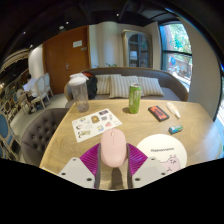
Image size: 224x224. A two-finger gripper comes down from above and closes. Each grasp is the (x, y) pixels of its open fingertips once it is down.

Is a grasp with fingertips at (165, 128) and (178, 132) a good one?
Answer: No

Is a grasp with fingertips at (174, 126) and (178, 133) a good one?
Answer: Yes

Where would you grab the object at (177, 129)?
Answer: [[174, 125], [178, 134]]

